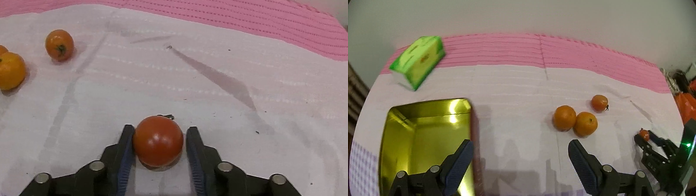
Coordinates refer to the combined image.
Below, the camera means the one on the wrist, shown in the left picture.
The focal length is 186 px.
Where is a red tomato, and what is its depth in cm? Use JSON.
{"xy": [158, 140], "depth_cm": 9.8}
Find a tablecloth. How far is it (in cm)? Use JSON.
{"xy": [189, 75], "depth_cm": 15.3}
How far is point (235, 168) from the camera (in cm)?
7.3
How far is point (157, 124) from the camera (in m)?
0.105
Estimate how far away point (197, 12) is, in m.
0.235
